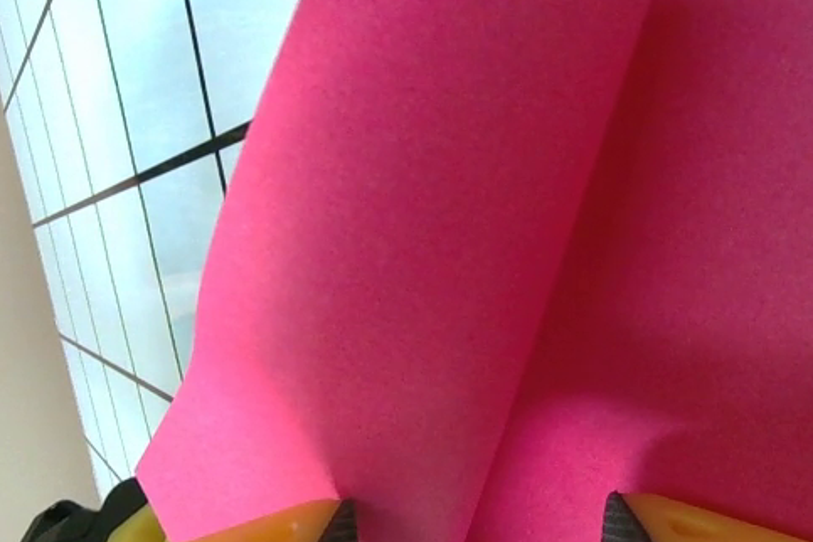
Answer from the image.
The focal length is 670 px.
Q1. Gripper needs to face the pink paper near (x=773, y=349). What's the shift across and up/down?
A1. 3.2 cm to the right, 3.3 cm up.

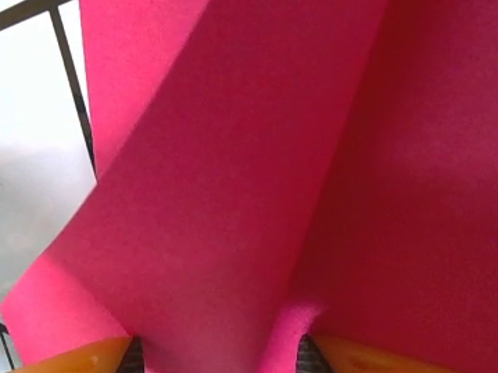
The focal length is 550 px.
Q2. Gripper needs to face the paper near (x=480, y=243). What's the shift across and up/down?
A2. 3.0 cm to the right, 3.4 cm up.

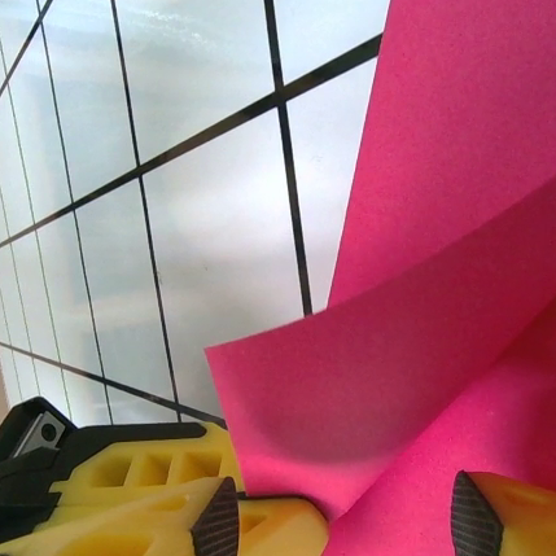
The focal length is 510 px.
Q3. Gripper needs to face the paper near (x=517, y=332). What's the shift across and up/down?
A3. 3.0 cm to the right, 3.0 cm up.

